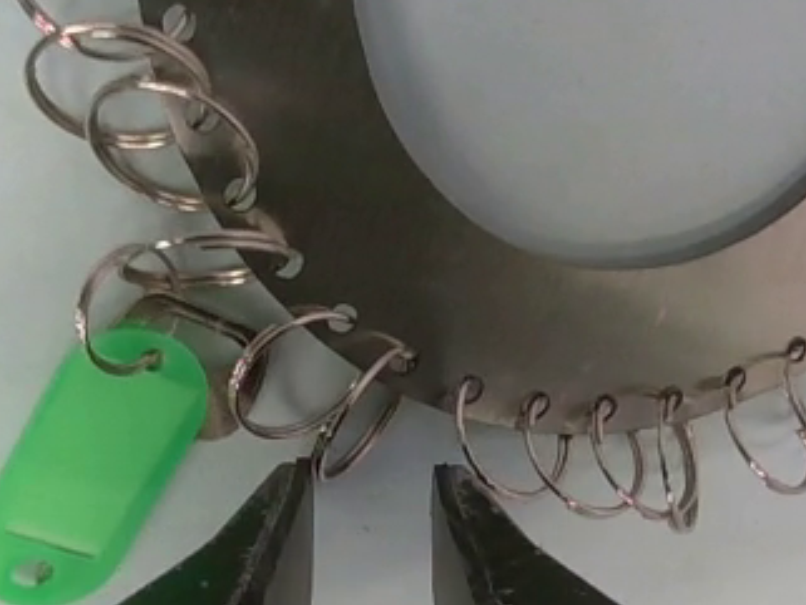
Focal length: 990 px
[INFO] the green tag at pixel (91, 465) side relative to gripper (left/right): Left.
